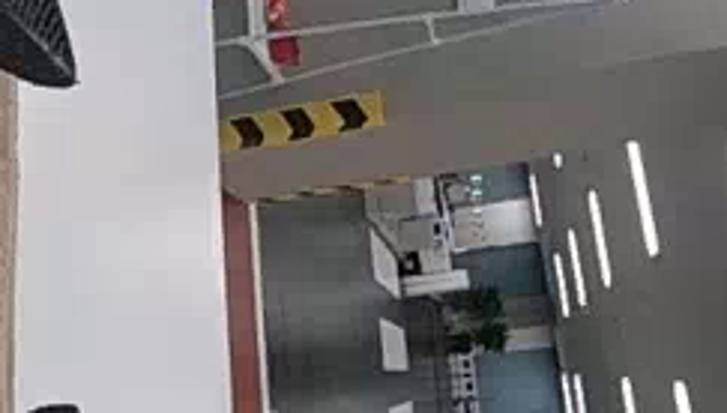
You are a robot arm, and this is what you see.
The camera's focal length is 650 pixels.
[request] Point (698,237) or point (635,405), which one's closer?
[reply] point (698,237)
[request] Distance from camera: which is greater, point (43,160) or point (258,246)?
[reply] point (258,246)
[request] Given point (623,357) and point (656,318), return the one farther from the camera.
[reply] point (623,357)
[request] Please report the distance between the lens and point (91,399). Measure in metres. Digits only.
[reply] 0.38
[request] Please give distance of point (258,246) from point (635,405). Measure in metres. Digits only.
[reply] 6.23
